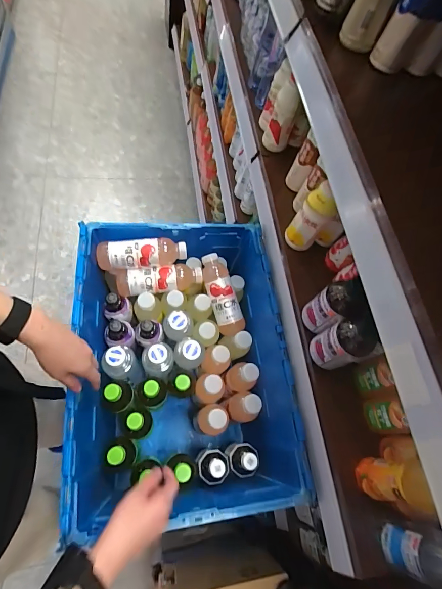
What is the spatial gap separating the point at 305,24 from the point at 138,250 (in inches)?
21.25

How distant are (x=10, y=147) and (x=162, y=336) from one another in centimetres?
162.3

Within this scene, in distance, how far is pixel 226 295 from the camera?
0.766 metres

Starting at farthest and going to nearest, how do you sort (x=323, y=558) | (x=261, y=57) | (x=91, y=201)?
(x=91, y=201) → (x=261, y=57) → (x=323, y=558)

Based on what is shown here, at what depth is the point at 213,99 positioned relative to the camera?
1.444 metres

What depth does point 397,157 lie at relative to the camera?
0.877m

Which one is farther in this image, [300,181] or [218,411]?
[300,181]

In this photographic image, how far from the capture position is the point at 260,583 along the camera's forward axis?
0.595m

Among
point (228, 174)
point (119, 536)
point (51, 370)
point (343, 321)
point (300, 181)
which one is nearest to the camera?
point (119, 536)

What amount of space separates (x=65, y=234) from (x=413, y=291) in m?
1.506

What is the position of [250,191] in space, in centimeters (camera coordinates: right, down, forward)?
(9.9, -34.7, 108.4)

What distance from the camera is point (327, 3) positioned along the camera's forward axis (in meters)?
0.590

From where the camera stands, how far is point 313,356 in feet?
2.030

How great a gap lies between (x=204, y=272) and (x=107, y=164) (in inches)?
52.56

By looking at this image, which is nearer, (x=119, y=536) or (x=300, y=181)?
(x=119, y=536)

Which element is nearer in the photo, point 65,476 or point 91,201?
point 65,476

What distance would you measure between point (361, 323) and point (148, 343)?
452mm

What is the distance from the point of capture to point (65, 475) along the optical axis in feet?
1.650

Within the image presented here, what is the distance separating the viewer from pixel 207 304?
783 millimetres

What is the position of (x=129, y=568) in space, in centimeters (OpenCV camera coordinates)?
(-28.6, 85.9, 101.2)

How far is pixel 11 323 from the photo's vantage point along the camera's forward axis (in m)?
0.408

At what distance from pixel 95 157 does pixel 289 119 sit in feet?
4.417

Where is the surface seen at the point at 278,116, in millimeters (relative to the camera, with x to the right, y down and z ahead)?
(144, -446, 810)
